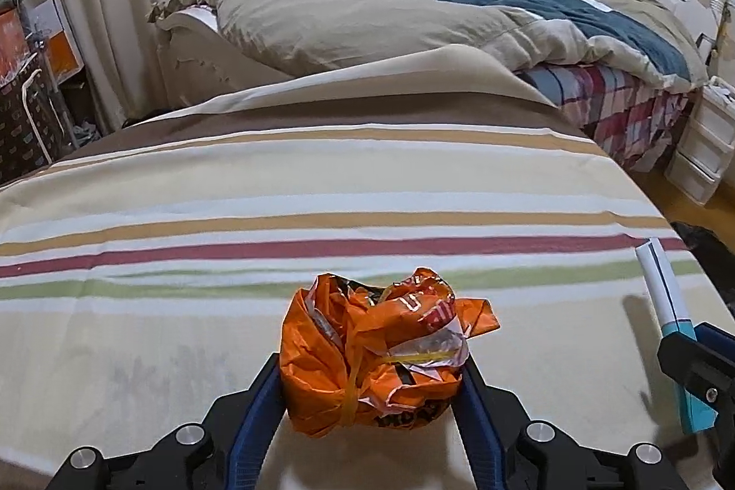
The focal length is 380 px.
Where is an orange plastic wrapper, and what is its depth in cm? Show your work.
Location: (374, 357)
Edge pixels: (280, 357), (466, 346)
Apparent size = sqrt((466 - 280)^2 + (357 - 346)^2) = 186 px
Actual size: about 5.0 cm
Distance from the camera = focal length * actual size / apparent size = 380 * 5.0 / 186 = 10.2 cm
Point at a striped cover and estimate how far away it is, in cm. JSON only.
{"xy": [89, 300], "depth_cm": 16.0}
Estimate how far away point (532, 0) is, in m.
0.466
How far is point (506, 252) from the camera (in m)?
0.184
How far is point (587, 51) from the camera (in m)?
0.477
